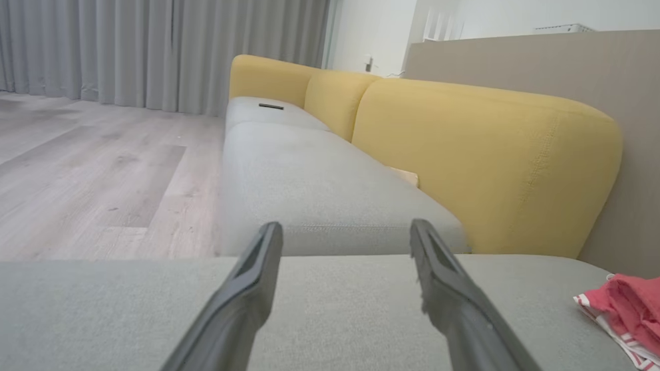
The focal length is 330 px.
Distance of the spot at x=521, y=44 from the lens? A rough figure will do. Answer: 1.1m from the camera.
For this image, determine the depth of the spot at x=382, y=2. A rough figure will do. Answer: Its depth is about 2.3m.
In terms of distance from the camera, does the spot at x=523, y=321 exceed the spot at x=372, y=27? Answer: No
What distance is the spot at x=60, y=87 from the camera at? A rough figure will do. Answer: I'd say 3.1m.
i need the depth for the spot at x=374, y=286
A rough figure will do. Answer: It's about 0.4m away.
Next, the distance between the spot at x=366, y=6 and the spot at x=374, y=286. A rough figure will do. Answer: It's about 2.6m.
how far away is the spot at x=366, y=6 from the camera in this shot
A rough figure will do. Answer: I'd say 2.5m.
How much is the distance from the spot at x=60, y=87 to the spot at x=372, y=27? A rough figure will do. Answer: Close to 3.0m.
